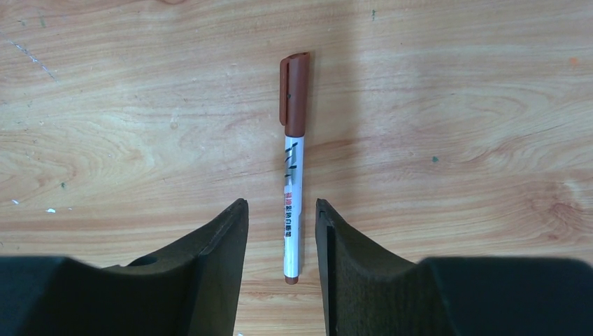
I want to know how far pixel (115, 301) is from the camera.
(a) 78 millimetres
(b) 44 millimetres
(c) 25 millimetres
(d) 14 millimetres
b
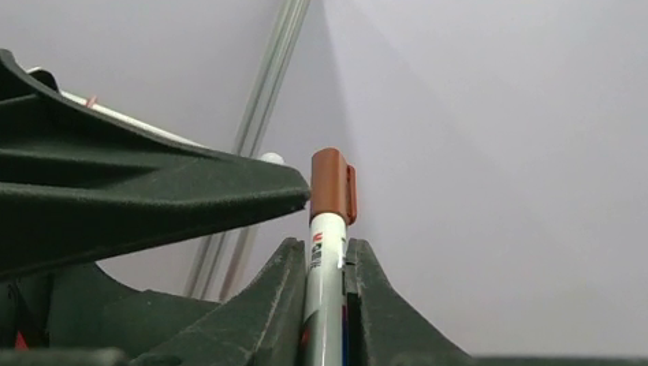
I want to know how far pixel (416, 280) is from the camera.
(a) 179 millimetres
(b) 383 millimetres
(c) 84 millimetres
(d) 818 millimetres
d
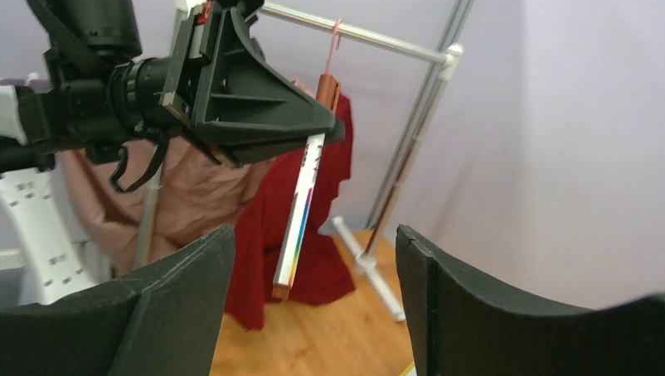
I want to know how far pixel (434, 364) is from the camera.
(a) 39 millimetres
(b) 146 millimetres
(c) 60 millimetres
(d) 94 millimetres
d
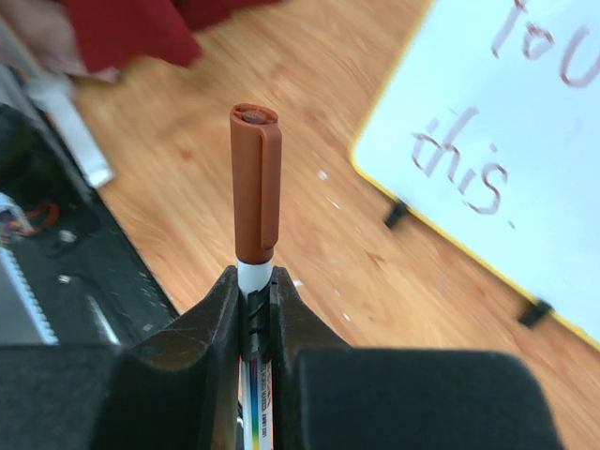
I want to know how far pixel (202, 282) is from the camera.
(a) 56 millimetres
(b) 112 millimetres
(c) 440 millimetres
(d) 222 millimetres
c
